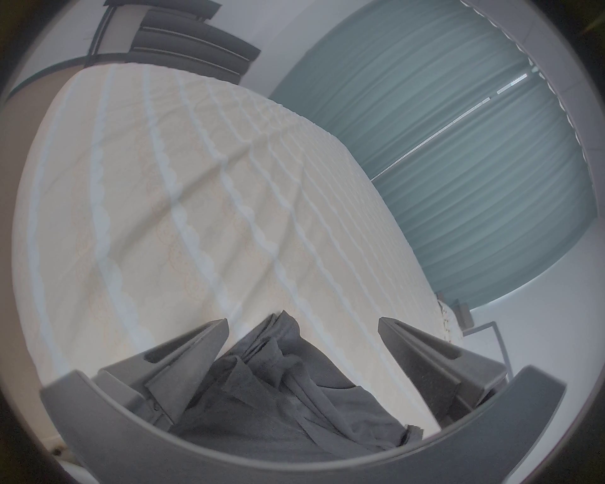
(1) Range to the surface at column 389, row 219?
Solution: approximately 90.9 centimetres
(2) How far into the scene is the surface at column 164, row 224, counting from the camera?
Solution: approximately 11.7 centimetres
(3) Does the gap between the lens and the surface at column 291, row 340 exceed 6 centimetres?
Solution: yep
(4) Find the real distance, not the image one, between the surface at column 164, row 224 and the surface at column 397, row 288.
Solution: approximately 55.7 centimetres
